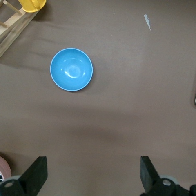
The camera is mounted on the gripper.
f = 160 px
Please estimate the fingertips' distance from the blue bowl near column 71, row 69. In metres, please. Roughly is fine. 0.42 m.
